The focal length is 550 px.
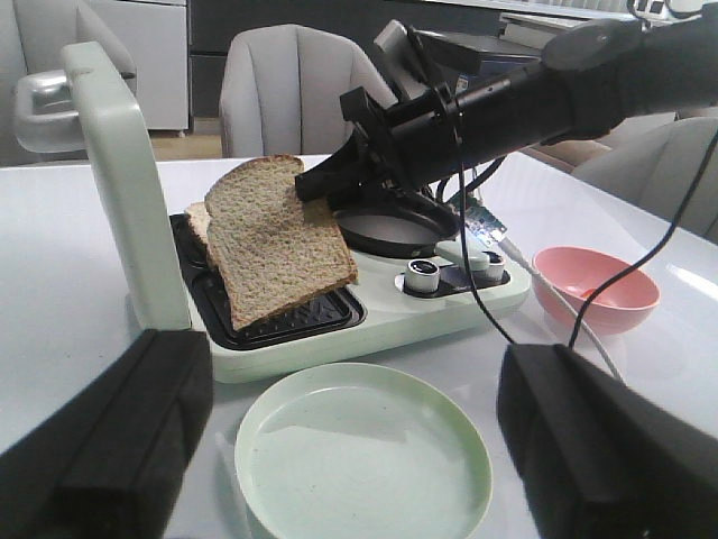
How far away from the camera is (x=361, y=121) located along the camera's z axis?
0.38 m

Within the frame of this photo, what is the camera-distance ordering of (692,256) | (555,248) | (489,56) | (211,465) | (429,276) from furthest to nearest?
(489,56)
(692,256)
(555,248)
(429,276)
(211,465)

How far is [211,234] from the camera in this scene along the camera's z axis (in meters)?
0.45

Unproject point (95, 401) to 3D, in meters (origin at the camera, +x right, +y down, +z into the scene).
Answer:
(-0.038, 0.023, 0.080)

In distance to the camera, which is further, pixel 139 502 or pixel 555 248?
pixel 555 248

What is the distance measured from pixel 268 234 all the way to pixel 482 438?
240 mm

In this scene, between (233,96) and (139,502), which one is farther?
(233,96)

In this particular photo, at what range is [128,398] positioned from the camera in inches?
3.18

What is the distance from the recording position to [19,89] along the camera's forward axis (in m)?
0.39

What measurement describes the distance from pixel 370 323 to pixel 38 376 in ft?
0.89

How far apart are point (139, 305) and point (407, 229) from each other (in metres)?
0.36

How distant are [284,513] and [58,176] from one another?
64.1 cm

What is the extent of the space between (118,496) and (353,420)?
0.39 m

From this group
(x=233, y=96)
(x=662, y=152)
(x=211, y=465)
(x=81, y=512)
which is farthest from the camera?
(x=233, y=96)

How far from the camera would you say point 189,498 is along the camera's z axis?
1.191ft

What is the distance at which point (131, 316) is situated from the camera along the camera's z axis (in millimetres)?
529

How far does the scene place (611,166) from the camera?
1081mm

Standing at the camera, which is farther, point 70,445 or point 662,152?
point 662,152

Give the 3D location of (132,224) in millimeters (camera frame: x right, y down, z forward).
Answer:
(-131, -12, 318)

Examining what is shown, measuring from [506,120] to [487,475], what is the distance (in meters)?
0.24

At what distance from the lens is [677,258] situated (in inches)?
31.77

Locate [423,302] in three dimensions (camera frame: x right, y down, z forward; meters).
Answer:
(0.059, 0.054, 0.509)

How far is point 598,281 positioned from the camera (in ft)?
2.15
